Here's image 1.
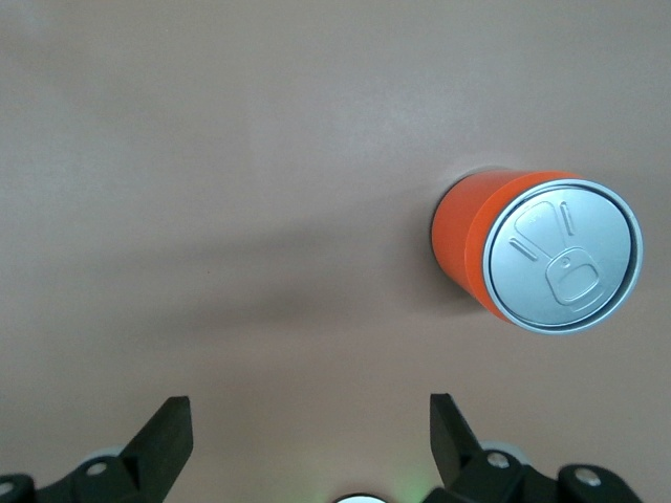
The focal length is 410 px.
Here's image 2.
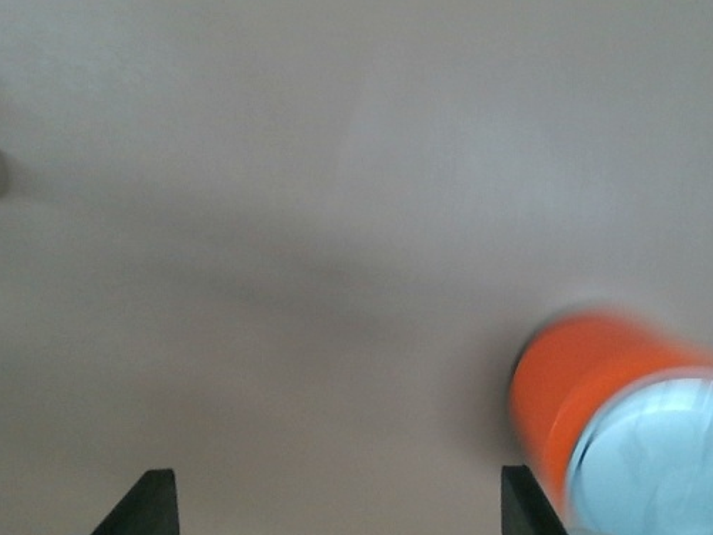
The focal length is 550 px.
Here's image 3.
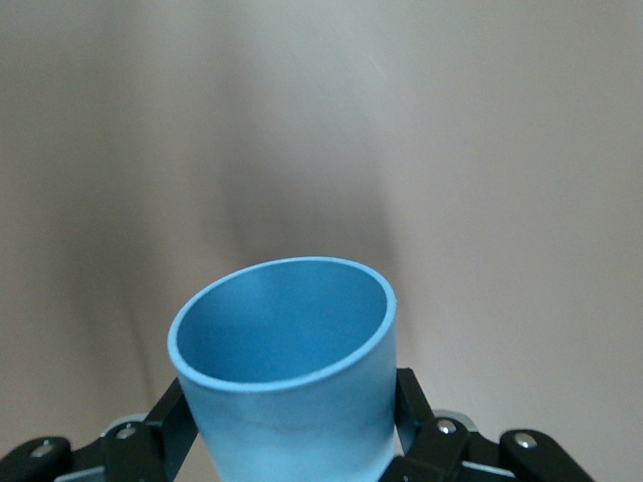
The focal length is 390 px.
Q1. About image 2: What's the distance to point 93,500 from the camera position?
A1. 67.9 cm

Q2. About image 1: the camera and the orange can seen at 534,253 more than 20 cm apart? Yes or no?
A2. yes

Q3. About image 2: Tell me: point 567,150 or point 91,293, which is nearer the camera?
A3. point 567,150

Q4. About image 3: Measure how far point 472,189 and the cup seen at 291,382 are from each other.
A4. 19.5 cm

